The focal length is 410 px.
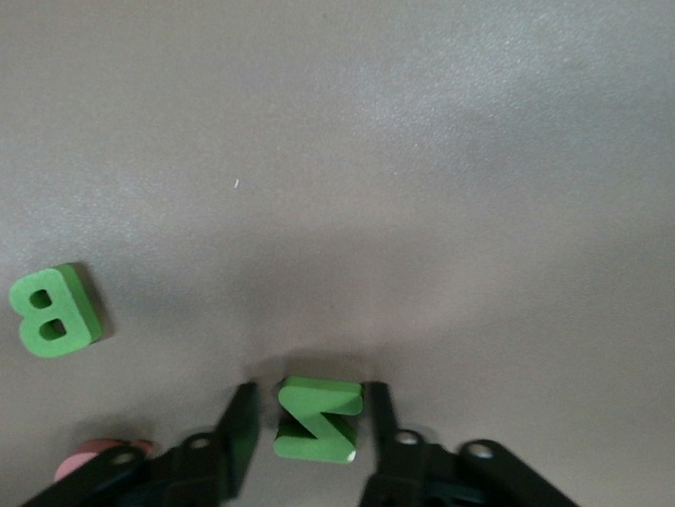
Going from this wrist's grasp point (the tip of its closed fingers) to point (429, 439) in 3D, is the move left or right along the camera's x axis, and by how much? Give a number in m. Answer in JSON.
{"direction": "right", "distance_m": 0.046}

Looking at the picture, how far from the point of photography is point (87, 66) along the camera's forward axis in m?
0.138

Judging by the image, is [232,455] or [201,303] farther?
[201,303]

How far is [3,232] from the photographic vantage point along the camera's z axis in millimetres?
148

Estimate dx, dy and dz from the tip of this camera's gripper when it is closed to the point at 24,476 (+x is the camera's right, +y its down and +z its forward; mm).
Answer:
(-117, 30, 0)

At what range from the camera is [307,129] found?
0.462 feet

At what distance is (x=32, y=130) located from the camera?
0.465ft

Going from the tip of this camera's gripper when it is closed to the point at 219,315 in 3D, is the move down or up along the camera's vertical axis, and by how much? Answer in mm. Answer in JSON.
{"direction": "up", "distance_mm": 37}

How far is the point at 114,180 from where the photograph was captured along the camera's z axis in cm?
14.4

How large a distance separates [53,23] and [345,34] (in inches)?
3.86

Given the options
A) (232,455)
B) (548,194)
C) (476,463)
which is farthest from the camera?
(548,194)

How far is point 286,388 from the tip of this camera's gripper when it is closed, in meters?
0.022

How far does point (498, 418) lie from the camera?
0.519 feet

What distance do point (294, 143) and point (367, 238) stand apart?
4.2cm

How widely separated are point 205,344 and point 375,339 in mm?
65

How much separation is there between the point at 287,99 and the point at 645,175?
0.129 m

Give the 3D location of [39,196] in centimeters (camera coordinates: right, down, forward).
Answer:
(-10.8, -2.1, 14.5)

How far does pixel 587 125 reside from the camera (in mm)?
140

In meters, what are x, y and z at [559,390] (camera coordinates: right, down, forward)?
(0.085, 0.052, 0.156)

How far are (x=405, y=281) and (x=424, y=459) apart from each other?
62 mm

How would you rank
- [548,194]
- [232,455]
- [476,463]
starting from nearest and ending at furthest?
[476,463] → [232,455] → [548,194]

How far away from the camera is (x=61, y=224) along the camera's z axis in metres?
0.147

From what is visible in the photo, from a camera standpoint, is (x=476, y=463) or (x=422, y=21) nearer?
(x=476, y=463)

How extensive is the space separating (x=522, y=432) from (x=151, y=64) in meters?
0.192

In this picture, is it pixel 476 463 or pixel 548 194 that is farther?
pixel 548 194

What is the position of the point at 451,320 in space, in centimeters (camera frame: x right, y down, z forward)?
(4.2, 2.4, 15.2)

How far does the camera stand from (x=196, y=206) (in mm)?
146
